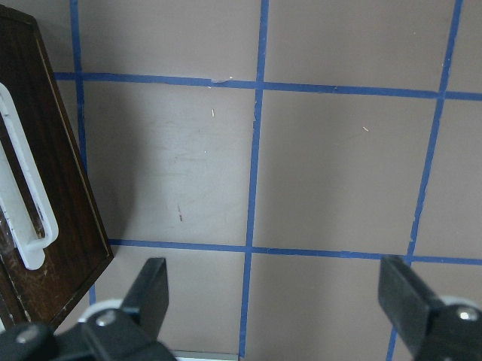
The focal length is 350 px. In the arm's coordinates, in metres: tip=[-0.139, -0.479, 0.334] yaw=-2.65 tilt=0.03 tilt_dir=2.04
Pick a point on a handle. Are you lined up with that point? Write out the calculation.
Handle: pixel (31, 246)
Going straight down, the gripper lands at: (261, 149)
Gap right in the picture ≈ -0.230 m
Gap up in the picture ≈ -0.067 m
Picture right, in the arm's axes = (cos(yaw), sin(yaw)) = (cos(-2.65), sin(-2.65)) = (-0.882, -0.472)
Picture up, in the arm's axes = (-sin(yaw), cos(yaw)) = (0.472, -0.882)
Move = gap right × picture right + gap up × picture up = -0.230 × (-0.882, -0.472) + (-0.067) × (0.472, -0.882) = (0.171, 0.168) m
Target = tip + move = (-0.139, -0.479) + (0.171, 0.168) = (0.032, -0.311) m
Distance to move = √(0.171² + 0.168²) = 0.240 m
Lined up (within 0.02 m)? 0.240 ≥ 0.02, so no
